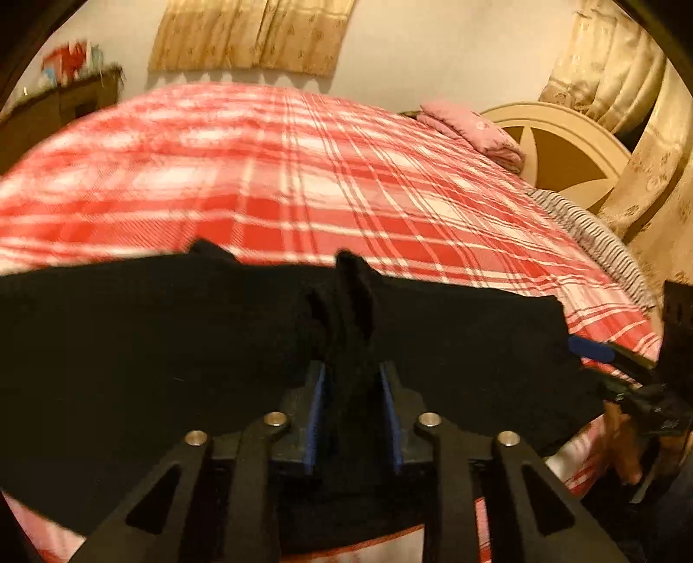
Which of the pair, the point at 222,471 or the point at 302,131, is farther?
the point at 302,131

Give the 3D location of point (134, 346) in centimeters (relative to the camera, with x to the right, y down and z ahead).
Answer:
(-10.0, 2.2, 9.4)

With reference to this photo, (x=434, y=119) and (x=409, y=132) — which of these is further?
(x=434, y=119)

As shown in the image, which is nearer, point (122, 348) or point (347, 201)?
point (122, 348)

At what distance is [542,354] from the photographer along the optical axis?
17.6 centimetres

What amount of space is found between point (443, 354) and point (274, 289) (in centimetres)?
10.2

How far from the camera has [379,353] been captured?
5.28 inches

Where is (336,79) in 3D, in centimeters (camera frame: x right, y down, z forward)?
(-9.9, -176.3, 160.0)

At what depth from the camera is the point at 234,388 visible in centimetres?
10.3

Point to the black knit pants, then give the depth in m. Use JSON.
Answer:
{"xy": [152, 347], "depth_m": 0.098}

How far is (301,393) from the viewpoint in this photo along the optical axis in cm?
8.9

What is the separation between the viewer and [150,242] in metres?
0.149

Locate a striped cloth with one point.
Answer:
(585, 225)

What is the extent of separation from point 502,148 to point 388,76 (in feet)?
4.422

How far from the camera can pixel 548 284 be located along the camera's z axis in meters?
0.280

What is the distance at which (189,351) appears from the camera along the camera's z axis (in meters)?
0.104

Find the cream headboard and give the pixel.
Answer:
(563, 143)

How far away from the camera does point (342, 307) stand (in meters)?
0.141

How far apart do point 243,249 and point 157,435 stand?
12.9 cm

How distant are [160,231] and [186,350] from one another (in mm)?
113
